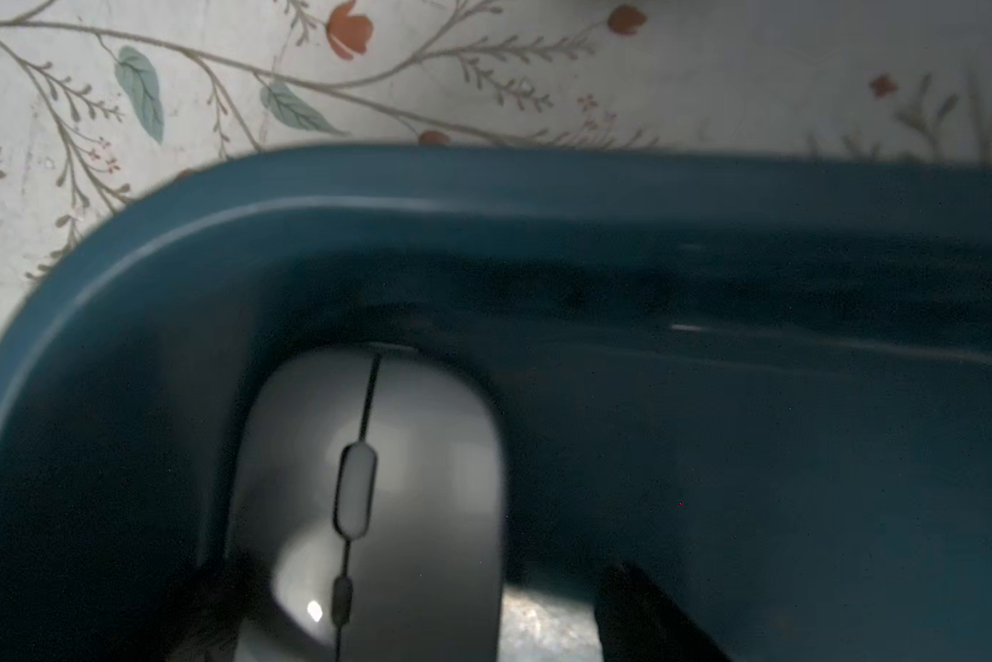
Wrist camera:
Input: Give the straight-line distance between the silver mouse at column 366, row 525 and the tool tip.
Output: 0.020 m
